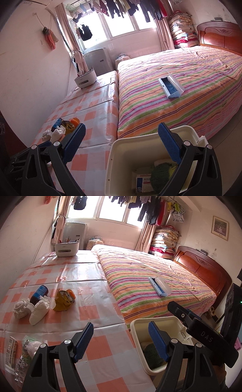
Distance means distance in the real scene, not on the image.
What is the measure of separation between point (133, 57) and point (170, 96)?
2.511 m

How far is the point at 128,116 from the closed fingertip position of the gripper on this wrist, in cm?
19.6

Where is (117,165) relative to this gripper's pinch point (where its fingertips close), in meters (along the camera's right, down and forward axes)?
(-0.012, 0.131, 0.064)

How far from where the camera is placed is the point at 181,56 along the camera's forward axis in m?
0.756

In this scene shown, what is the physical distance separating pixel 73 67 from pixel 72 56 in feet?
0.783

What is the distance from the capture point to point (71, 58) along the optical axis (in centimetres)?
143.9

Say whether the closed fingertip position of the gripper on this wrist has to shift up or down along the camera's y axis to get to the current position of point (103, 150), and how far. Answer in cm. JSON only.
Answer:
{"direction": "down", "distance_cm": 10.2}

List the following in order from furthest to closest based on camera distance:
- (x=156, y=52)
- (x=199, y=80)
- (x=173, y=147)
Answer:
1. (x=156, y=52)
2. (x=199, y=80)
3. (x=173, y=147)

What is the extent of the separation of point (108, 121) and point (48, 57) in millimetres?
1236

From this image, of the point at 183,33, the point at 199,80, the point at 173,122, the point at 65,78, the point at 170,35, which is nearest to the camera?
the point at 173,122

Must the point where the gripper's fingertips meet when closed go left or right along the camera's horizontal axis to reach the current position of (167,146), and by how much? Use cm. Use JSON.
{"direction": "right", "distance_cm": 4.7}

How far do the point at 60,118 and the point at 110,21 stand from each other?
2799mm

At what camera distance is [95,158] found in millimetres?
203

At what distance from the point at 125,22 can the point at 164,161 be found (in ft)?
9.686

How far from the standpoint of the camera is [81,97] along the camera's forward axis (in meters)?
0.656

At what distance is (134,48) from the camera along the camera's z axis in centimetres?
235.9

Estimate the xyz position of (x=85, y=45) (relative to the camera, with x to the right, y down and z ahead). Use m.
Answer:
(-1.097, -1.632, 2.315)

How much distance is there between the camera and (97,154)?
215 mm

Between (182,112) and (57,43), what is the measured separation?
1.757m

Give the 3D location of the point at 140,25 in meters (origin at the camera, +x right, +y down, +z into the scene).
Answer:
(0.539, -2.122, 2.026)

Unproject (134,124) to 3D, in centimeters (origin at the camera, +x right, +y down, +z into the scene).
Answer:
(3.9, 8.0, 28.1)

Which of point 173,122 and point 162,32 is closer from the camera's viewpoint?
point 173,122

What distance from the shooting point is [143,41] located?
225.5 centimetres

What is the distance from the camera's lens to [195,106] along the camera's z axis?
246 mm

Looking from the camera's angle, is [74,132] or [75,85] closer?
[74,132]

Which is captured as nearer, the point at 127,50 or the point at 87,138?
the point at 87,138

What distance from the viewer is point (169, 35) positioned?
185.4cm
